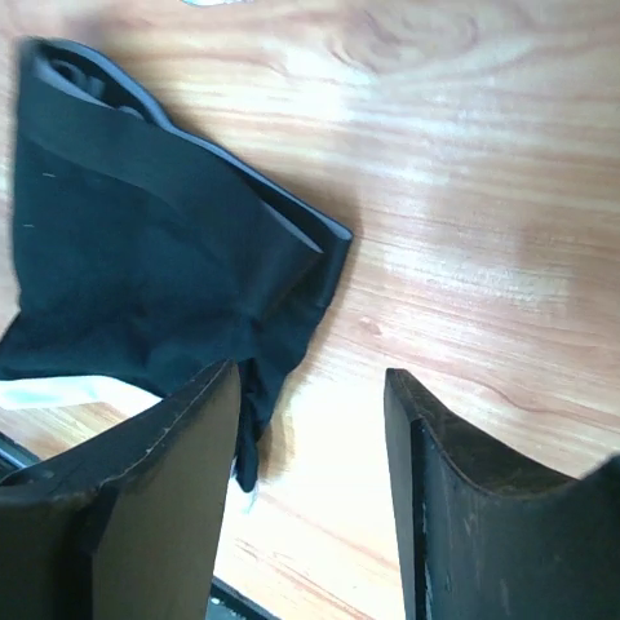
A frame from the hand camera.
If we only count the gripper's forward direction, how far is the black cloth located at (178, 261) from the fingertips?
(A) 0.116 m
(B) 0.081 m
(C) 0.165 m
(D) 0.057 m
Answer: B
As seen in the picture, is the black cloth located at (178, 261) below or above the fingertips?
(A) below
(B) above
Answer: B
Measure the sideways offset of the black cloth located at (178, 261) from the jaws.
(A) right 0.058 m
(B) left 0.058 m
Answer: B
